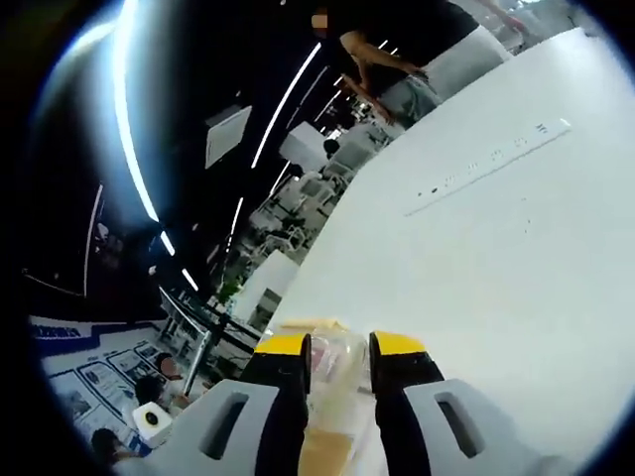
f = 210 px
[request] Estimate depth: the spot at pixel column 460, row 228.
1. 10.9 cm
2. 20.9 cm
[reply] 2
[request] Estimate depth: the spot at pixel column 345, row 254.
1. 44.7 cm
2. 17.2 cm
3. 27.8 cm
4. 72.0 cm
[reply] 1
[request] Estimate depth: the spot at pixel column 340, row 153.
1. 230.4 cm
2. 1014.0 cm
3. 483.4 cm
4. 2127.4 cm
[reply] 1
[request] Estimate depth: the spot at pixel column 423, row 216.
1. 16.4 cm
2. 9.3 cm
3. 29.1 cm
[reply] 3
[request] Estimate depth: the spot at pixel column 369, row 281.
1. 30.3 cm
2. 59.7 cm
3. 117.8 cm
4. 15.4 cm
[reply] 1
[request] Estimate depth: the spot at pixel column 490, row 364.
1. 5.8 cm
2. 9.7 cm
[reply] 2
